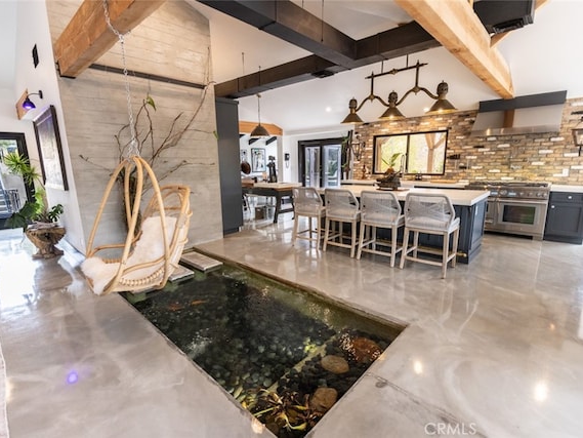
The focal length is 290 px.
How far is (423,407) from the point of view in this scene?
160 centimetres

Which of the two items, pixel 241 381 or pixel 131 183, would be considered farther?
pixel 131 183

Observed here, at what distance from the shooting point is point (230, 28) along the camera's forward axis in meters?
4.60

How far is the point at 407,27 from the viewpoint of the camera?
3.55m

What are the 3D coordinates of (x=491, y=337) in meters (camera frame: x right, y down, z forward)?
(1.54, 0.92, 2.22)

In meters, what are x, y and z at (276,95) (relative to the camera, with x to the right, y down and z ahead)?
(-0.43, -3.38, 7.88)

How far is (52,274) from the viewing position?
364cm

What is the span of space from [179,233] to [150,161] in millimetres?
2362

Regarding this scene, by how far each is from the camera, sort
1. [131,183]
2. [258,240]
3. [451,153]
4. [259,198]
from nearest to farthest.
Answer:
[131,183], [258,240], [451,153], [259,198]

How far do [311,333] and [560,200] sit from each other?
4917 millimetres

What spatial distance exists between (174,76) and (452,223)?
14.1 ft

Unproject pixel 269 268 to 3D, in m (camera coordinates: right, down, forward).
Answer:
(-0.28, 0.64, 3.75)

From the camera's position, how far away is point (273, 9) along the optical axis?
2.86 meters

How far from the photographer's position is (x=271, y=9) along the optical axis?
2.84 metres

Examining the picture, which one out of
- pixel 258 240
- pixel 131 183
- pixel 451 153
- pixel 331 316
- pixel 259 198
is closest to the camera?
pixel 331 316

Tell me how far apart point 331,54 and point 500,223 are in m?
4.11

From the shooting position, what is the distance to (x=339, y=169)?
9332 mm

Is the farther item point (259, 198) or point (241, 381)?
point (259, 198)

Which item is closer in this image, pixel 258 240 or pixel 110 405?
pixel 110 405

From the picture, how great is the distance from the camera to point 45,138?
4.23m

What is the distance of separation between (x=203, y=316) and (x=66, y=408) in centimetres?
118

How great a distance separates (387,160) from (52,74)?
655 centimetres

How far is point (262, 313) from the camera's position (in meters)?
2.77
